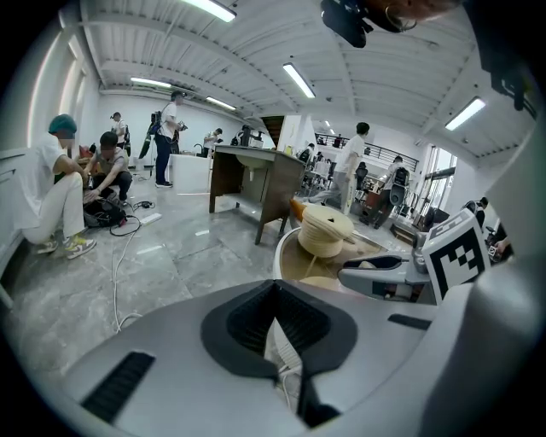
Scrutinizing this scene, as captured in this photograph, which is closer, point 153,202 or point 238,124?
point 153,202

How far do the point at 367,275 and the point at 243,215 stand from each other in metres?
1.488

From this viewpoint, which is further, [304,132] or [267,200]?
[304,132]

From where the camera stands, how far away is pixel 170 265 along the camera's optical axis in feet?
2.096

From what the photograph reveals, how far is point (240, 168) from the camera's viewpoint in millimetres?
1486

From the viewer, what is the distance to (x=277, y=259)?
292 mm

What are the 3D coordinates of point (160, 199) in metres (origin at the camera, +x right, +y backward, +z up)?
(-1.499, -1.411, 0.232)

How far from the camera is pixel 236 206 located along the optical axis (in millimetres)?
1757

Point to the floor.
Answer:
(101, 266)

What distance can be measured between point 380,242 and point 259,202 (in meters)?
2.089

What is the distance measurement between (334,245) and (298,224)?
64.9 centimetres

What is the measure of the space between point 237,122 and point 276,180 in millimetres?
5657

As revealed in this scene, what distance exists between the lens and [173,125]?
1516 mm

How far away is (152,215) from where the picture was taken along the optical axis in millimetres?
995

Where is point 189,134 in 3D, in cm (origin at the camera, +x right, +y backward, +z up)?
(-293.7, -367.8, 293.4)

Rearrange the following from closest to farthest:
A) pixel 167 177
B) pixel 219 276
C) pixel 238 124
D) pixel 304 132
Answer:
pixel 219 276, pixel 167 177, pixel 304 132, pixel 238 124

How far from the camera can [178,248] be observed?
0.782 meters

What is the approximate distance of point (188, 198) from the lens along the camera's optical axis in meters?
1.644
